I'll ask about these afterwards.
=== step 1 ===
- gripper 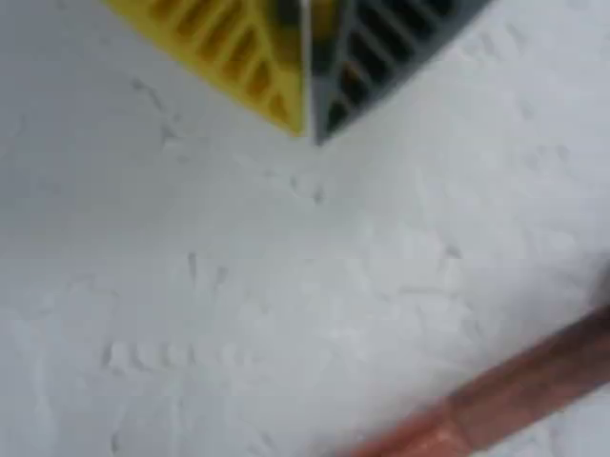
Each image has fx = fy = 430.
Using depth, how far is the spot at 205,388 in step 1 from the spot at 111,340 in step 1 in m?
0.038 m
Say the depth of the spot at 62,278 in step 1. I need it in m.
0.159 m
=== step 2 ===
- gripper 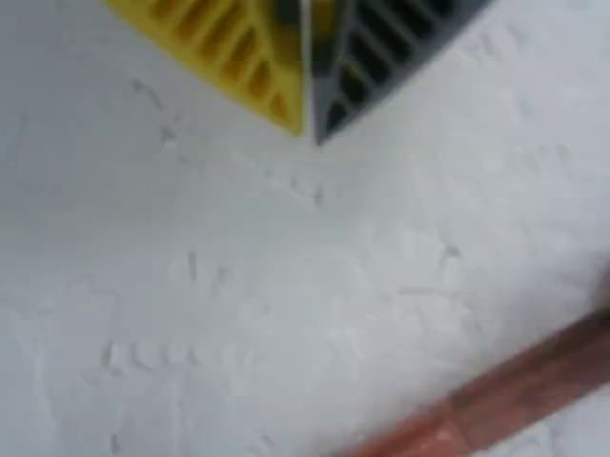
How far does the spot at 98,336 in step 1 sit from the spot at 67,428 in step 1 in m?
0.032 m
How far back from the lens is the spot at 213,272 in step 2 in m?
0.158 m
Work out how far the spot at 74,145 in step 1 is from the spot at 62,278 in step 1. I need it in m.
0.051 m
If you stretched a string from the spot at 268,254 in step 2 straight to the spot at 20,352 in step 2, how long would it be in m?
0.094 m
